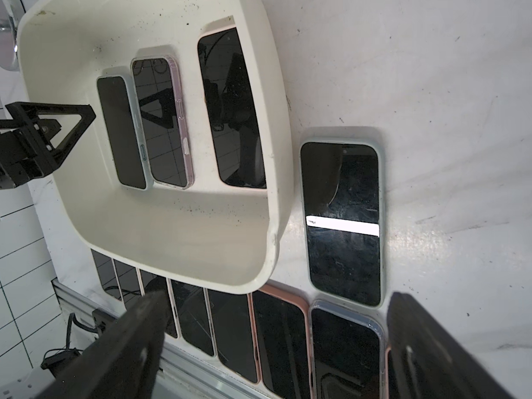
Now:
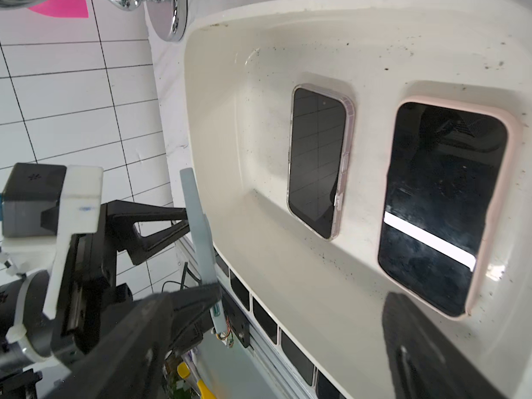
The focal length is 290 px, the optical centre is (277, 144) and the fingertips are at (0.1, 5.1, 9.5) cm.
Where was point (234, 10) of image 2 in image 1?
out of view
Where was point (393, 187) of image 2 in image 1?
[210, 108]
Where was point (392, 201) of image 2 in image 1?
[213, 120]
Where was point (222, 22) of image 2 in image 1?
[45, 8]
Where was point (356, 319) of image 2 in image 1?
[226, 238]
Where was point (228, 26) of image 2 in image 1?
[56, 15]
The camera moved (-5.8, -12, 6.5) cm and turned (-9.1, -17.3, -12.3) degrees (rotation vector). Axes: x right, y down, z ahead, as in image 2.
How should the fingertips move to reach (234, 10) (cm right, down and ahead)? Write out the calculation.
Match in image 1: out of view, so can't triangulate
Depth ~ 24.1 cm
Right of the camera ~ -3.6 cm
Down from the camera ~ -10.5 cm
From the fingertips = (right, down, depth) - fingertips = (-3.6, -10.5, 24.1) - (0.1, 5.1, 9.5) = (-3.7, -15.6, 14.6) cm
Is that point where the fingertips would close? no
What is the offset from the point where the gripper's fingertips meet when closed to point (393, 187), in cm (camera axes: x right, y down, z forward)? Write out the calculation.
Match in image 1: (210, 108)
Lens distortion: small
Corrected for the turn = (210, 108) rotated by (9.1, 17.3, 12.3) degrees = (312, 57)
Disparity in y = 57 - 187 = -130 px
Pixels from centre = 57 - 144 = -87 px
Depth = (focal length * move down - pixels from centre * move ahead) / disparity = (290 * (-12) - (-87) * 6.5) / (-130) = (-3480 - (-565.5)) / (-130) = -2914.5 / (-130) = 22.4 cm
Right of the camera ~ 8.9 cm
Down from the camera ~ 3.1 cm
From the fingertips = (right, down, depth) - fingertips = (8.9, 3.1, 22.4) - (0.1, 5.1, 9.5) = (8.8, -2.0, 12.9) cm
Is that point where the fingertips would close? no
